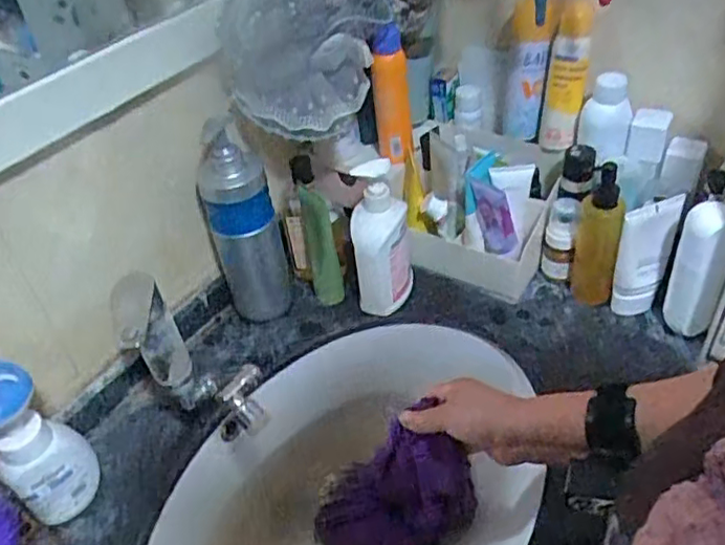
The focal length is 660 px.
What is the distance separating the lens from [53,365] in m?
0.683

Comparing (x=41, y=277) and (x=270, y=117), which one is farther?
(x=270, y=117)

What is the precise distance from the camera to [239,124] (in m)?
0.727

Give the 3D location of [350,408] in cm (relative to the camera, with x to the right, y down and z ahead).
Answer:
(-1.6, 17.7, 86.4)

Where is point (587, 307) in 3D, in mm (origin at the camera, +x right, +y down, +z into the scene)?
(268, 42, 791)

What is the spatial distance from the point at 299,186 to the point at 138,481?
0.378 meters

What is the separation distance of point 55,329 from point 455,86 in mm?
576

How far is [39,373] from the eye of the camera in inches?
26.47

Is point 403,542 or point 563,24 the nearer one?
point 403,542

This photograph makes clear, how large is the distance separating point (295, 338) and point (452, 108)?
38.4 centimetres

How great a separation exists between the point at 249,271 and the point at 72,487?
1.064 ft

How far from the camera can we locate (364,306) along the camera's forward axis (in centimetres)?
82.2

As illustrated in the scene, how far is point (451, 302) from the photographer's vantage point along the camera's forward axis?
0.830m

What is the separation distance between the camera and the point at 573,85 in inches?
31.01

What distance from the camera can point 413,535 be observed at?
27.37 inches

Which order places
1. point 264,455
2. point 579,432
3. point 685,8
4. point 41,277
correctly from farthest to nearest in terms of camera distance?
point 264,455
point 685,8
point 41,277
point 579,432

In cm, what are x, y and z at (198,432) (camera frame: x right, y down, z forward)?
(-18.0, 17.6, 73.0)

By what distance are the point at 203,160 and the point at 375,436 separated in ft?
1.408

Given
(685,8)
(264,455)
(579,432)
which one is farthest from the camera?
(264,455)

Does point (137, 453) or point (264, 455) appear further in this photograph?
point (264, 455)

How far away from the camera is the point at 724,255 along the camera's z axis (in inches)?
25.92

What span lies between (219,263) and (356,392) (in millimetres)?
241

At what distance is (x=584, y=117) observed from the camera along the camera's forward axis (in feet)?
2.613
